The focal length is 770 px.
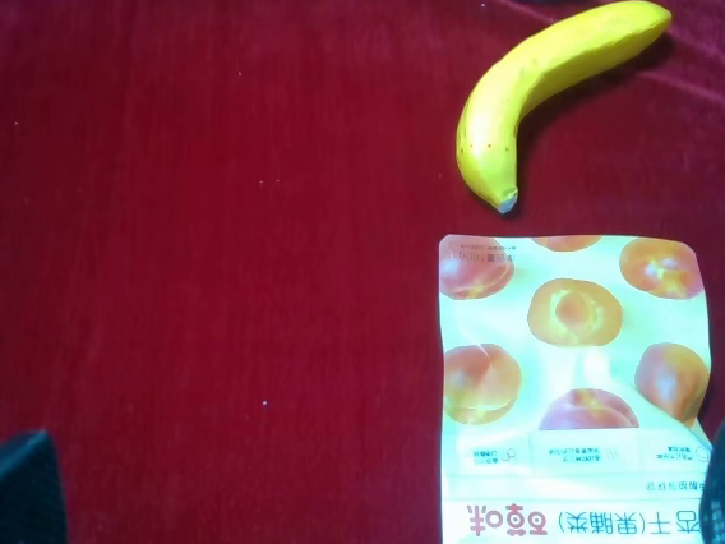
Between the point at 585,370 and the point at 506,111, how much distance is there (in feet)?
0.520

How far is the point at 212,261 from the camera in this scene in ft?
1.379

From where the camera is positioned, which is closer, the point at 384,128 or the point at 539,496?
the point at 539,496

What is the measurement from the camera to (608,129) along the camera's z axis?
47.7 centimetres

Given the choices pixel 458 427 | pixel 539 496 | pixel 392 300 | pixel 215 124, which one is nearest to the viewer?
pixel 539 496

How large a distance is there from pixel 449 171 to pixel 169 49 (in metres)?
0.200

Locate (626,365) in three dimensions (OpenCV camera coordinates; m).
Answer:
(0.124, 0.044, 0.367)

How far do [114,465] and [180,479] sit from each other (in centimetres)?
3.2

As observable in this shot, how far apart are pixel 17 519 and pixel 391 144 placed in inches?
15.03

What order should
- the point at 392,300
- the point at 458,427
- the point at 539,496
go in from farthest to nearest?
1. the point at 392,300
2. the point at 458,427
3. the point at 539,496

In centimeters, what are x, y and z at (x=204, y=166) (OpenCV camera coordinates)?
(-9.2, -6.1, 45.4)

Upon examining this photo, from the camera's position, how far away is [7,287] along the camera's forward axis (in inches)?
16.09

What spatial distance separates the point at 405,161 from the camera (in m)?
0.459

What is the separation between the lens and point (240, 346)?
0.394 m

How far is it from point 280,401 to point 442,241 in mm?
123

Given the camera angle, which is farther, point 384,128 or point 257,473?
point 384,128

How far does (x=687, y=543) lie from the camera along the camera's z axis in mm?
332

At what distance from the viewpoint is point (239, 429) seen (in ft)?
1.218

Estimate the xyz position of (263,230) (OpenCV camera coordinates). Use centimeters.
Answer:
(-5.5, -2.3, 43.2)

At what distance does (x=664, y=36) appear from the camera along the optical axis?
0.521m

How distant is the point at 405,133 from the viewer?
1.544 ft

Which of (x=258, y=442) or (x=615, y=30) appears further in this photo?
(x=615, y=30)

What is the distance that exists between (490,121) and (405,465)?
19.7cm
